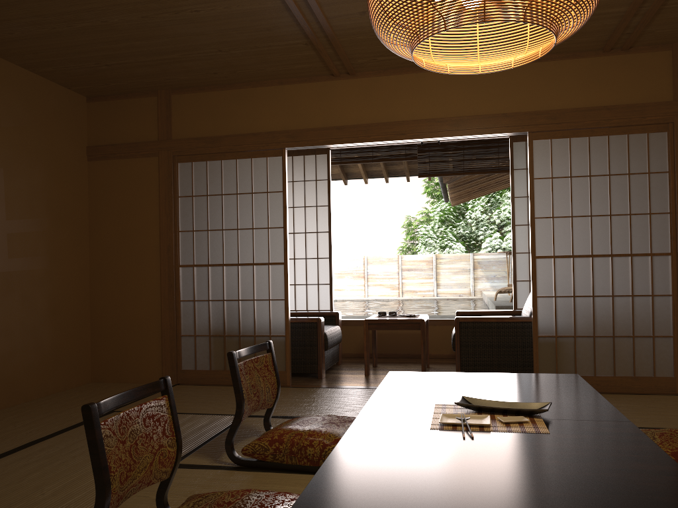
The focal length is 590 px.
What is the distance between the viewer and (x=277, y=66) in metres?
4.49

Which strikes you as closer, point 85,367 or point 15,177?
point 15,177

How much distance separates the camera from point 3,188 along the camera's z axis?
419 centimetres

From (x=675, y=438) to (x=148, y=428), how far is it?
7.19 feet

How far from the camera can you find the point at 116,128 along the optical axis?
5091mm

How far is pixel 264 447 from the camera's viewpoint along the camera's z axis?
2724 mm

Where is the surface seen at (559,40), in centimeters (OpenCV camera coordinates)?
(78, -80, 209)

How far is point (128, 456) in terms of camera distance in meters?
1.87

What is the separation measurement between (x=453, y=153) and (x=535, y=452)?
480 cm

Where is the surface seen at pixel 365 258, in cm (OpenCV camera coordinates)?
(56, -14, 1248)

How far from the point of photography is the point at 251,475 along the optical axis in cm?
267

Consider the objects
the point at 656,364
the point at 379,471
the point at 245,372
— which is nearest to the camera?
the point at 379,471

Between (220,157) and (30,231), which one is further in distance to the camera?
(220,157)

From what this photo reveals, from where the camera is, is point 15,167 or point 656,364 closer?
point 15,167

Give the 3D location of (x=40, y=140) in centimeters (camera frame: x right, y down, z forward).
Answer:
(-233, -98, 457)

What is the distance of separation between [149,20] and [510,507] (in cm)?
345

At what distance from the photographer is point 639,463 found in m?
1.66

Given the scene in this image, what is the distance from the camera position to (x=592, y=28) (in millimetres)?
3896

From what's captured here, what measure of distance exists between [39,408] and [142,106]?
2574 mm

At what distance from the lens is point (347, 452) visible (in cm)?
182

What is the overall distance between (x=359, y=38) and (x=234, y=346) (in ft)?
16.2

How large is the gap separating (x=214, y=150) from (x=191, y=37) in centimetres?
114

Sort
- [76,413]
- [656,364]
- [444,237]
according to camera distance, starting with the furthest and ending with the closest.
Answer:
1. [444,237]
2. [656,364]
3. [76,413]
